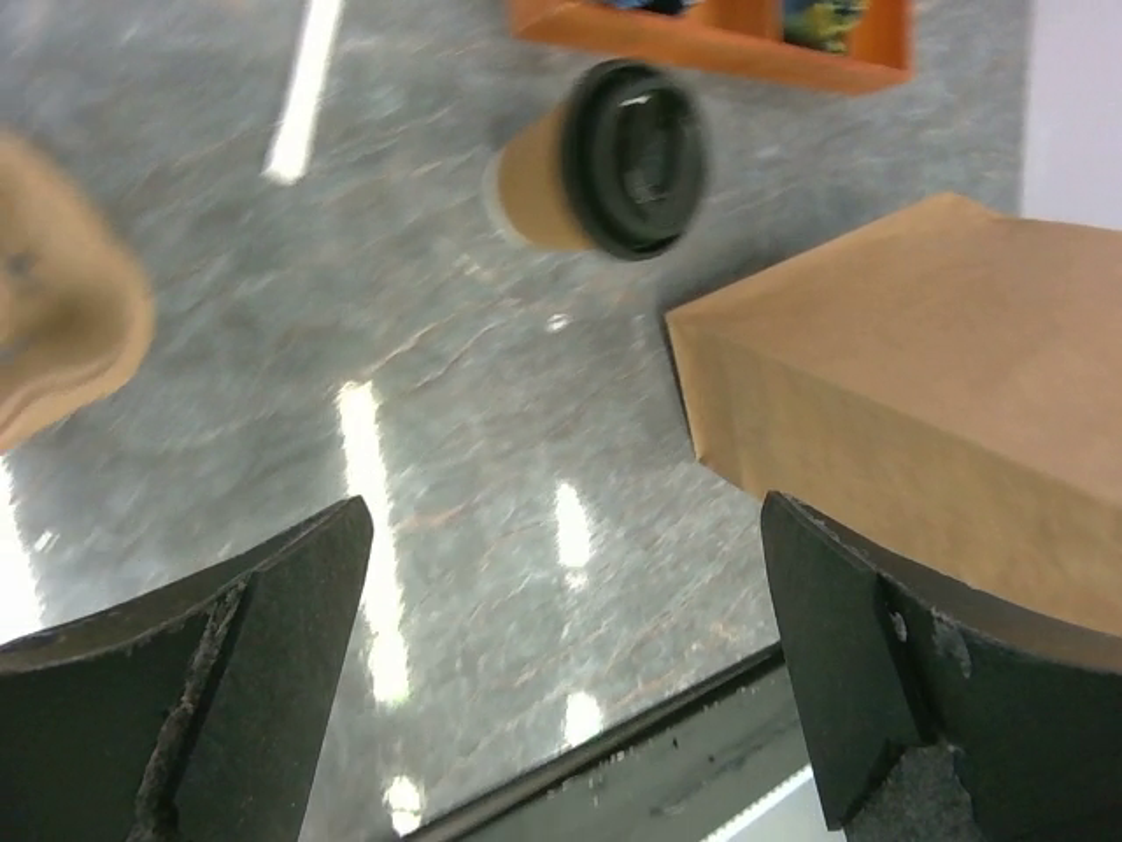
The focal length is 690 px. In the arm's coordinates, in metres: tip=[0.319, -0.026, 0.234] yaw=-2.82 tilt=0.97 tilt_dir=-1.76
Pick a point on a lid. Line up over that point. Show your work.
Lid: at (633, 139)
Going straight down, the gripper lands at: (300, 433)
Gap right in the image ~ 0.120 m
Gap up in the image ~ 0.132 m
Image right, in the arm's axes = (cos(yaw), sin(yaw)) = (cos(-2.82), sin(-2.82)) = (-0.949, -0.316)
Image up, in the arm's axes = (-sin(yaw), cos(yaw)) = (0.316, -0.949)
Move = gap right * image right + gap up * image up = 0.120 * (-0.949, -0.316) + 0.132 * (0.316, -0.949) = (-0.072, -0.163) m
New position = tip + move = (0.319, -0.026) + (-0.072, -0.163) = (0.247, -0.189) m
Length of the move = sqrt((-0.072)**2 + (-0.163)**2) = 0.178 m
Lined up to begin with (within 0.02 m)? 0.178 >= 0.02, so no
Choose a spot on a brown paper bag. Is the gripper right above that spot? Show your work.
Brown paper bag: at (914, 378)
Going straight down, the gripper lands at: (300, 433)
Gap right in the image ~ 0.240 m
Gap up in the image ~ 0.025 m
Image right, in the arm's axes = (cos(yaw), sin(yaw)) = (cos(-2.82), sin(-2.82)) = (-0.949, -0.316)
Image up, in the arm's axes = (-sin(yaw), cos(yaw)) = (0.316, -0.949)
Move = gap right * image right + gap up * image up = 0.240 * (-0.949, -0.316) + 0.025 * (0.316, -0.949) = (-0.220, -0.100) m
New position = tip + move = (0.319, -0.026) + (-0.220, -0.100) = (0.099, -0.126) m
Length of the move = sqrt((-0.220)**2 + (-0.100)**2) = 0.242 m
Lined up (within 0.02 m)? 0.242 >= 0.02, so no
